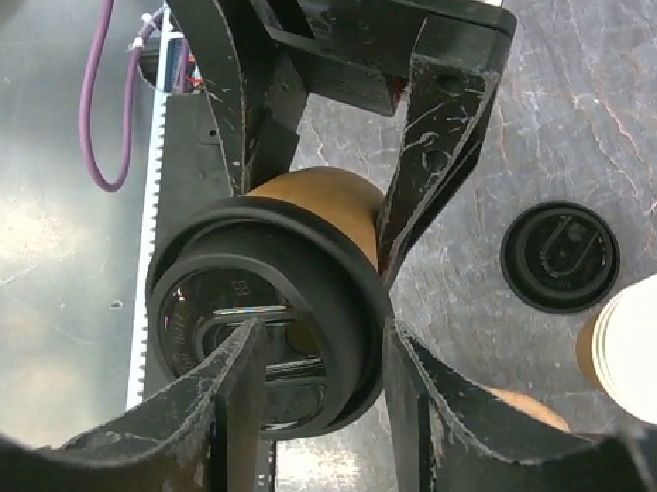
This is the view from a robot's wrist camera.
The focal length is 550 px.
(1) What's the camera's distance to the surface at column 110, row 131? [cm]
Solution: 51.8 cm
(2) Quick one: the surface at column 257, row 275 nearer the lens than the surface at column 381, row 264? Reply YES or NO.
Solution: YES
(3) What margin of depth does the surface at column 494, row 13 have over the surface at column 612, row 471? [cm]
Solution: 9.8 cm
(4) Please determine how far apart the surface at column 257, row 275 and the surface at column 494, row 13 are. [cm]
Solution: 9.5 cm
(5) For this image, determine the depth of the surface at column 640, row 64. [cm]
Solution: 45.7 cm
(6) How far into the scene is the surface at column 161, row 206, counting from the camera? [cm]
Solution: 49.4 cm
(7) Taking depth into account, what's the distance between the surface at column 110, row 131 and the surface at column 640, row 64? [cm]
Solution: 47.0 cm
